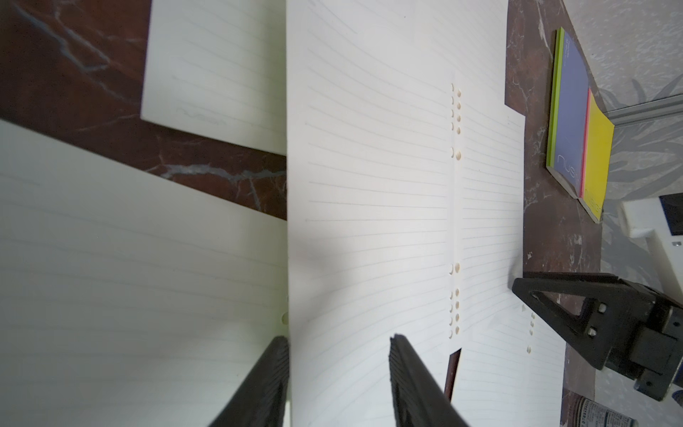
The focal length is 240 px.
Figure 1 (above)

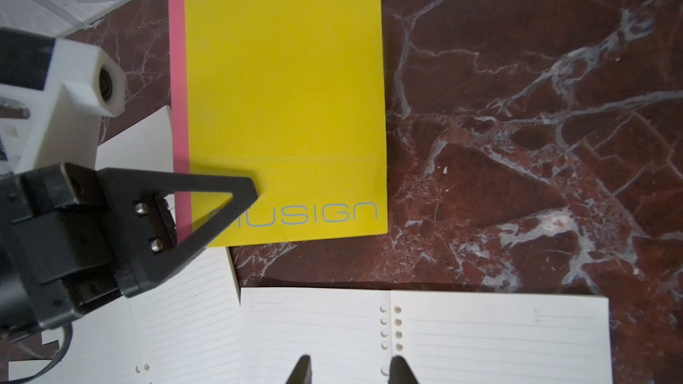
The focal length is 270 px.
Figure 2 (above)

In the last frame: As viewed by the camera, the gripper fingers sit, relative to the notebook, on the left.
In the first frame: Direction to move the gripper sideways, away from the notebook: right.
